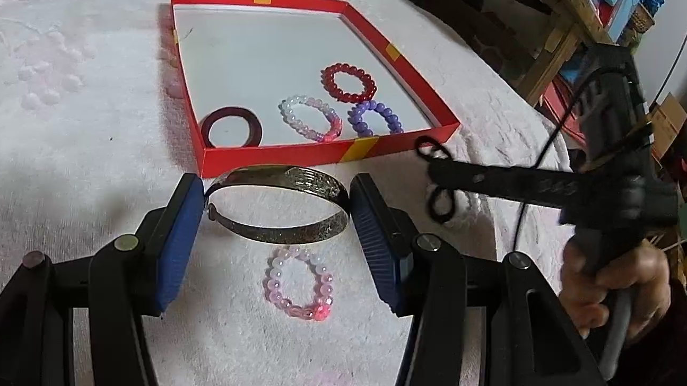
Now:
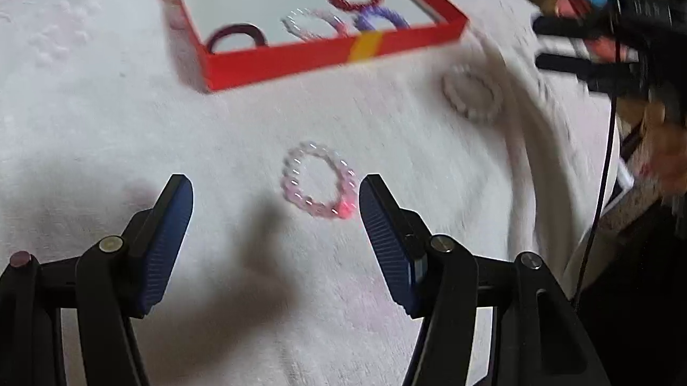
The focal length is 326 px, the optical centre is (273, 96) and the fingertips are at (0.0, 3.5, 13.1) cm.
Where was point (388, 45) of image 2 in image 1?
[380, 147]
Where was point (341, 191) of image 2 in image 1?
[318, 295]
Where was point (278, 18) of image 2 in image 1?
[275, 104]
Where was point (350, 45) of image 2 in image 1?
[345, 148]
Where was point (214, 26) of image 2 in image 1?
[211, 108]
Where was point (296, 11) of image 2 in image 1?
[293, 98]
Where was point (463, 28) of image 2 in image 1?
[453, 132]
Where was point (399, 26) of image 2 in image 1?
[391, 125]
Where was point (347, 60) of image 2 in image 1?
[339, 161]
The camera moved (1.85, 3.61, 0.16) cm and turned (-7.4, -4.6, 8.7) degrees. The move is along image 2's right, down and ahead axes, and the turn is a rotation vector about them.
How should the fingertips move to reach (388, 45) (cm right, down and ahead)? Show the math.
Match in image 1: (380, 147)
Lens distortion: too large to triangulate
Depth ≈ 25.4 cm
Right of the camera ≈ 9.5 cm
Down from the camera ≈ -4.2 cm
From the fingertips = (right, down, depth) − fingertips = (9.5, -4.2, 25.4) − (0.0, 3.5, 13.1) = (9.5, -7.7, 12.3) cm
Between the fingers? no
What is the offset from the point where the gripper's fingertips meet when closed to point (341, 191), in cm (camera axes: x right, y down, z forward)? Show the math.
Match in image 1: (318, 295)
Lens distortion: too large to triangulate
Depth ≈ 17.9 cm
Right of the camera ≈ 3.9 cm
Down from the camera ≈ 5.5 cm
From the fingertips = (right, down, depth) − fingertips = (3.9, 5.5, 17.9) − (0.0, 3.5, 13.1) = (3.9, 2.0, 4.8) cm
Between the fingers? no
